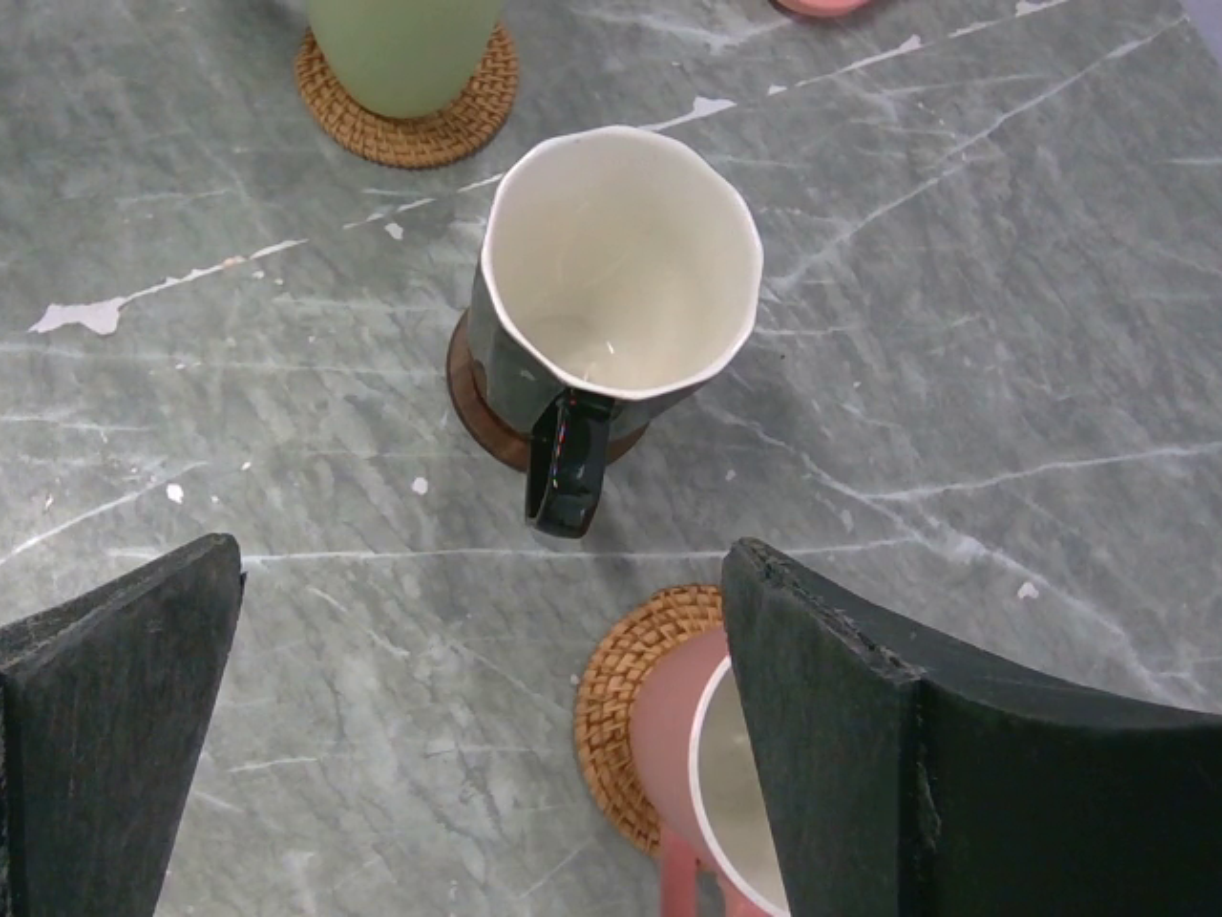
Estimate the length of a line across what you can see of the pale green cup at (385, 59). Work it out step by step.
True span ≈ 6.2 cm
Opposite edges: (325, 59), (480, 59)
Apparent span = 480 − 325 = 155 px
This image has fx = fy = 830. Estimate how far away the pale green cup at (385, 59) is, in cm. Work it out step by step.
Depth = focal length × true span / apparent span = 830 × 6.2 / 155 = 33.2 cm
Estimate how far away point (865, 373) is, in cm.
37.2
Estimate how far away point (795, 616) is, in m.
0.11
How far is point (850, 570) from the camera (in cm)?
35.0
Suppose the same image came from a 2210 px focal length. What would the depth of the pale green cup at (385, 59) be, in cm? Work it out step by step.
Depth = focal length × true span / apparent span = 2210 × 6.2 / 155 = 88.4 cm
